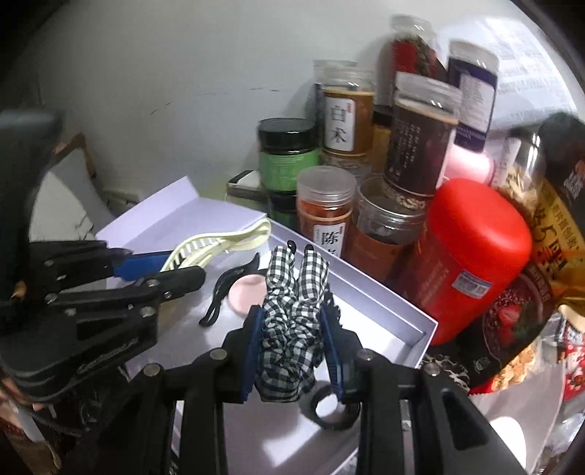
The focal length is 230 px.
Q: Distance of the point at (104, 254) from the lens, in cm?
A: About 11.4 cm.
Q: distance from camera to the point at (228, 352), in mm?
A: About 79 mm.
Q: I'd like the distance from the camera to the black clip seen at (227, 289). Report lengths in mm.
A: About 249 mm.
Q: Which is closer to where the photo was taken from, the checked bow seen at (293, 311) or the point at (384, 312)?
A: The checked bow seen at (293, 311).
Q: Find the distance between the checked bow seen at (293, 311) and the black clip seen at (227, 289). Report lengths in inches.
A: About 6.1 in.
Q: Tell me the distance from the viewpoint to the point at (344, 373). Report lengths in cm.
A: About 6.9 cm.
